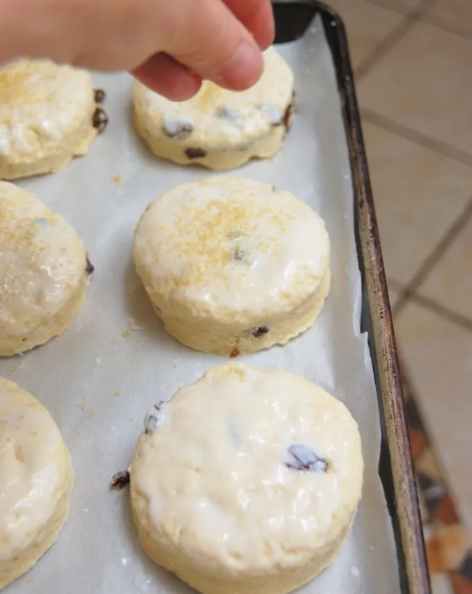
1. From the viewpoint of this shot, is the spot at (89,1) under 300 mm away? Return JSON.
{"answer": true}
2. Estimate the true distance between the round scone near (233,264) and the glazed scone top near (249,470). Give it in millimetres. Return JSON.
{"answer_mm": 70}
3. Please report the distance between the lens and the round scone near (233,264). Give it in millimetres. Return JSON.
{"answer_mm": 310}
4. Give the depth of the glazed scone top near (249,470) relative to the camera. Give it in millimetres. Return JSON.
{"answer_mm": 272}
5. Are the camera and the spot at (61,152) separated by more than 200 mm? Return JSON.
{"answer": true}
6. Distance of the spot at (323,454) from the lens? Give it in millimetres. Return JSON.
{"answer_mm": 276}
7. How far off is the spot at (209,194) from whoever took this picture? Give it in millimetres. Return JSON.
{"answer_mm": 329}
